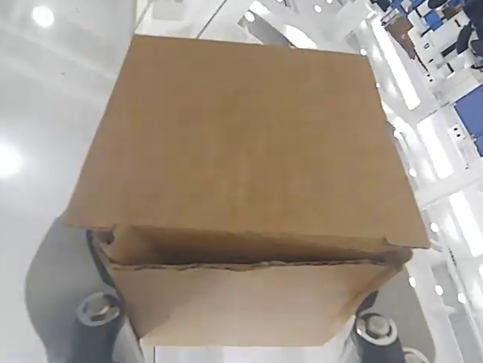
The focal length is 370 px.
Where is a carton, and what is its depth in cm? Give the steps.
Pixel: (234, 185)
Edge pixels: (75, 185), (418, 209)
Apparent size = √((418 - 75)² + (209 - 185)²) = 344 px
True size ≈ 8.0 cm
Depth = focal length · true size / apparent size = 370 · 8.0 / 344 = 8.6 cm
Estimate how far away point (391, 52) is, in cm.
725.1
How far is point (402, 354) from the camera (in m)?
0.085
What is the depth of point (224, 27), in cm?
680.0
